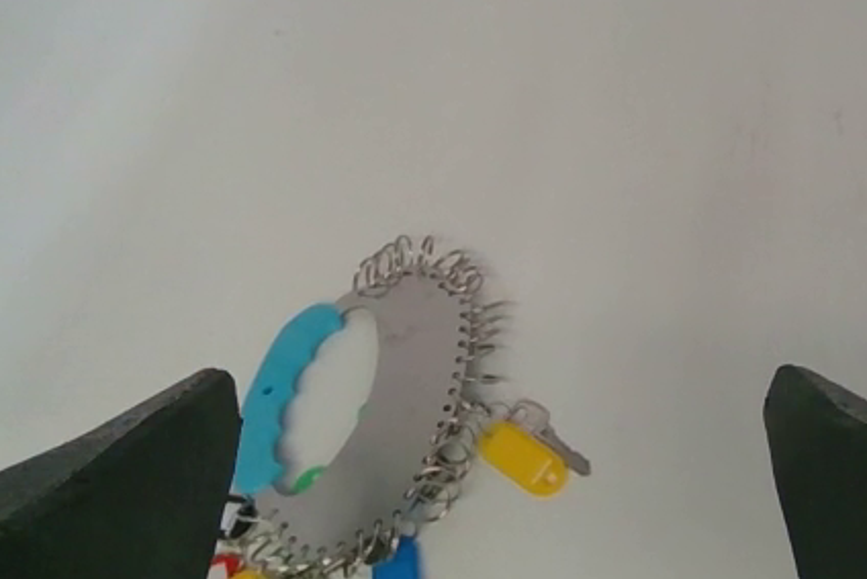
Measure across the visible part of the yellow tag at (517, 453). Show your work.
Real size ~ 4.4 cm
Edge pixels: (488, 432), (560, 486)
Size in the image = sqrt((560 - 488)**2 + (486 - 432)**2) = 90 px
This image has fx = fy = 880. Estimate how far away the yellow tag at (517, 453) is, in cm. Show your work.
Distance = focal length * real size / size in the image = 880 * 4.4 / 90 = 43.0 cm
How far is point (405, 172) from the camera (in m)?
0.54
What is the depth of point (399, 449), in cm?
43.0
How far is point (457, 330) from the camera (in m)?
0.46
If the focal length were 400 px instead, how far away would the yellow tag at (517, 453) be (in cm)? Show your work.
Distance = focal length * real size / size in the image = 400 * 4.4 / 90 = 19.6 cm
